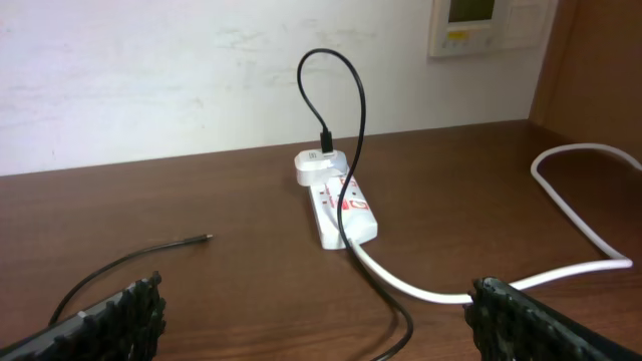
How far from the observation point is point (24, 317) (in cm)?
30.2

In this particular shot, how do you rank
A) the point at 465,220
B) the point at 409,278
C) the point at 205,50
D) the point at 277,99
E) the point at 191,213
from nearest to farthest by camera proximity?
the point at 409,278 < the point at 465,220 < the point at 191,213 < the point at 205,50 < the point at 277,99

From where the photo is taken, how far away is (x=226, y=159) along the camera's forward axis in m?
0.581

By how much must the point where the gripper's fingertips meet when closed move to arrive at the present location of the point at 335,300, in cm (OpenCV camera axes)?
(1.6, 7.7, 20.7)

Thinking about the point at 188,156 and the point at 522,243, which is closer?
the point at 522,243

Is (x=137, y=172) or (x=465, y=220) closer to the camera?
(x=465, y=220)

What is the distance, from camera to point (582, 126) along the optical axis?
573 millimetres

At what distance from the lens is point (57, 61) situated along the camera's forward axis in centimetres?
50.1

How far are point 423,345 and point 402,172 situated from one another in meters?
0.291

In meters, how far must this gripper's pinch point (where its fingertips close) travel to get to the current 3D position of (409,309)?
0.226

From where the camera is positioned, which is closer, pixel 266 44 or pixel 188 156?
pixel 266 44

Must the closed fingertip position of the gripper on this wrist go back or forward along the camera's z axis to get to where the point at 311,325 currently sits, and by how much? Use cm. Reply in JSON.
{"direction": "forward", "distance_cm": 18.5}

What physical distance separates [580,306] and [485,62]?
47.7 cm

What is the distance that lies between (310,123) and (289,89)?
0.248ft

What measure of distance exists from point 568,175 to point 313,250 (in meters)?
0.397

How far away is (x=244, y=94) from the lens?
571 mm

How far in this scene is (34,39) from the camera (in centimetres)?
48.3

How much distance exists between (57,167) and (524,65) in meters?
0.895

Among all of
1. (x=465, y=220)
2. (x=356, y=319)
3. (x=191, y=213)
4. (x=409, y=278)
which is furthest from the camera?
(x=191, y=213)

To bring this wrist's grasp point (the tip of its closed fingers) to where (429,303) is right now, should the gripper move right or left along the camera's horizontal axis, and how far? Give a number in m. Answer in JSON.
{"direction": "right", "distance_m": 0.101}

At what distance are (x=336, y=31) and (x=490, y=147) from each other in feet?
1.098

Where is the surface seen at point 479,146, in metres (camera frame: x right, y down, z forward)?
(0.289, -0.059, 0.578)

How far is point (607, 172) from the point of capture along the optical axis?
1.564 ft

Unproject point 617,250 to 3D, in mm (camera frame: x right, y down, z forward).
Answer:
(315, 74, 339)

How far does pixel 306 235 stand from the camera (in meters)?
0.386

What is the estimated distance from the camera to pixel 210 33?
1.690 ft

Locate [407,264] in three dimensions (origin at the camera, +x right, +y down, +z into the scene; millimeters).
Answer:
(93, 88, 338)
